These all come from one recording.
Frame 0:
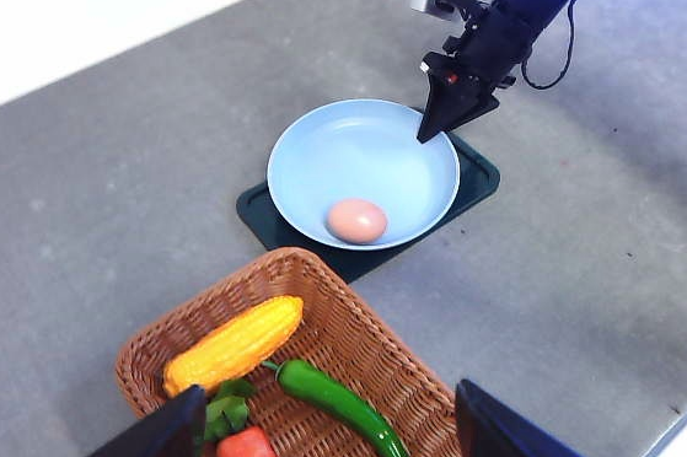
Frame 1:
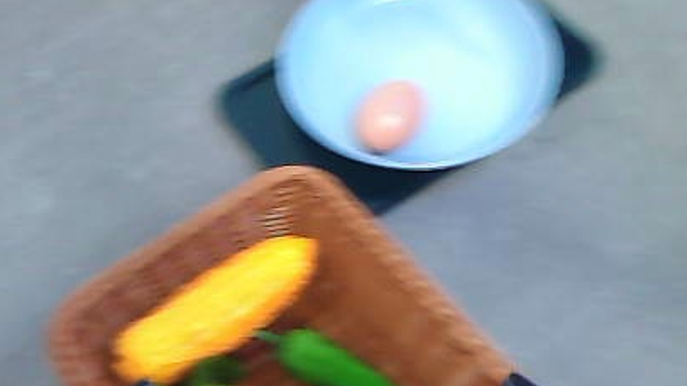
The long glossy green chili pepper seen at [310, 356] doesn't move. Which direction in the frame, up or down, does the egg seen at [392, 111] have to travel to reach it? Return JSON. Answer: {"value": "down"}
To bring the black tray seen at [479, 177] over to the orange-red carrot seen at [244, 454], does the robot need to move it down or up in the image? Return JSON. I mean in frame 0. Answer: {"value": "down"}
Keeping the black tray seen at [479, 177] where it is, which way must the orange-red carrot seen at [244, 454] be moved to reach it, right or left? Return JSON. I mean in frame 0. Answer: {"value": "right"}
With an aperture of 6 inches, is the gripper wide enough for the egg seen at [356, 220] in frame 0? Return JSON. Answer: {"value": true}
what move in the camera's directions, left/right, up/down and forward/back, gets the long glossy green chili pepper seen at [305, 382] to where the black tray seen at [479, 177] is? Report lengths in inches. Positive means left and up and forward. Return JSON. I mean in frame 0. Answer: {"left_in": -7.5, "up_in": 7.7, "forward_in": 7.3}
